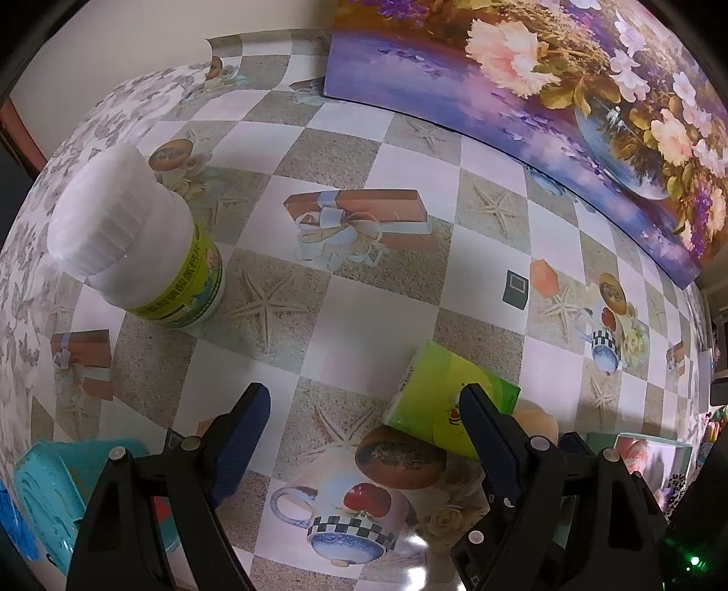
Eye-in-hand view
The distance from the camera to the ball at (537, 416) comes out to 136 mm.
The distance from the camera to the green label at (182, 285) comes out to 104 mm.
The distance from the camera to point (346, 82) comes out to 193 mm.
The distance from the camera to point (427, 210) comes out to 181 mm.
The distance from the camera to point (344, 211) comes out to 175 mm.
